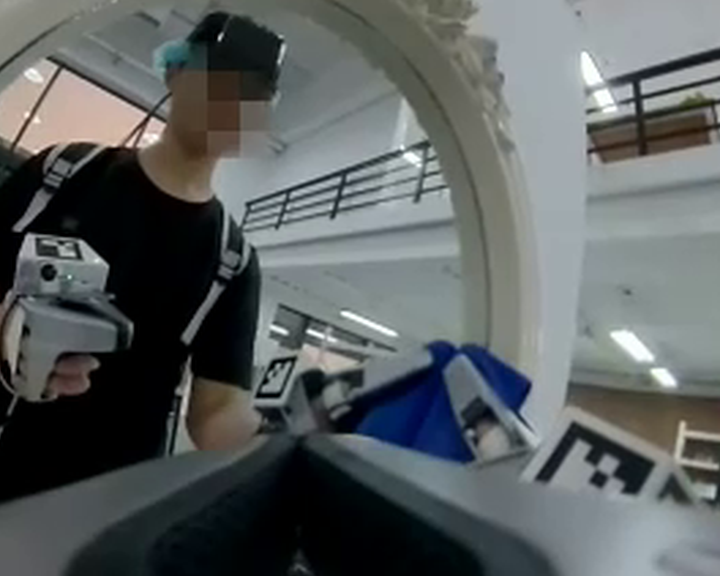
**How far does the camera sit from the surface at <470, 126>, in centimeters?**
Somewhere near 35.7 centimeters.

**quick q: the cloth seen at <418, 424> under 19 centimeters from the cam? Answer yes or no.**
No.

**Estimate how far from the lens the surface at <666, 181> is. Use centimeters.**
Looks like 210.5 centimeters.

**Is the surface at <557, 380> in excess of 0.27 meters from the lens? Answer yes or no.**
Yes.

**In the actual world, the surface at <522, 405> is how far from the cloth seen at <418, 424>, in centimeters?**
About 8.1 centimeters.

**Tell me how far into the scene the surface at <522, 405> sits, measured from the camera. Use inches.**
It's roughly 12.4 inches from the lens.

